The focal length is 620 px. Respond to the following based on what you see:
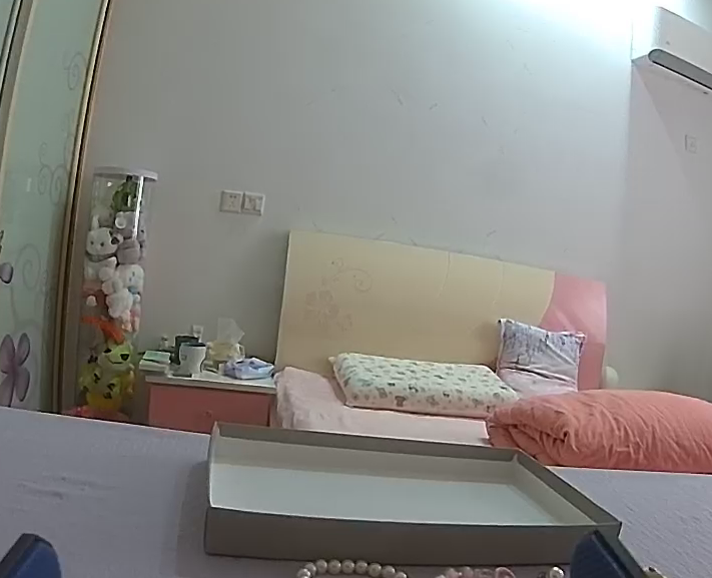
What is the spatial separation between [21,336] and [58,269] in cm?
45.0

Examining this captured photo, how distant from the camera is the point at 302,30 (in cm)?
247.7

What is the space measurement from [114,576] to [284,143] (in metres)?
2.303

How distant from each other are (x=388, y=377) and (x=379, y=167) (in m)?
0.910

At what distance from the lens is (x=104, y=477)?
0.474 metres

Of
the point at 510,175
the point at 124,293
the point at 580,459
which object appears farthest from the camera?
the point at 510,175

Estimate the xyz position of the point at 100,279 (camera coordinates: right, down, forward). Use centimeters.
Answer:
(-94.7, -5.1, 216.3)

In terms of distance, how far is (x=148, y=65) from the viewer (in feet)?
7.720

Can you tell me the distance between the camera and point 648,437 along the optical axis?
4.708ft

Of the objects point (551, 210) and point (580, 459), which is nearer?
point (580, 459)

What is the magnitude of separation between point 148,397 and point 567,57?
2.412 metres

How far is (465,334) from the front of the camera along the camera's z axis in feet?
8.512

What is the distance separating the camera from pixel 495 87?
2.660m

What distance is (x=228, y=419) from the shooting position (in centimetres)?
212.9

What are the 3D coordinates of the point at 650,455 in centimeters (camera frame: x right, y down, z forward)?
(76.4, 40.3, 141.3)

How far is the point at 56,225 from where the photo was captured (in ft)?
6.977

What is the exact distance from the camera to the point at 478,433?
1964 mm

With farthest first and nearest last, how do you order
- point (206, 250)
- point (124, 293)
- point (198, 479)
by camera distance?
point (206, 250) → point (124, 293) → point (198, 479)

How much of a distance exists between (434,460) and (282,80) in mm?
2167

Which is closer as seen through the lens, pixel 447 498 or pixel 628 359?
pixel 447 498

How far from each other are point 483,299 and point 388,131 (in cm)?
81.8

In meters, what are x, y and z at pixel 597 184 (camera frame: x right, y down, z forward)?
(1.158, -0.523, 2.787)

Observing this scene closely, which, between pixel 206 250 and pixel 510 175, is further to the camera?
pixel 510 175
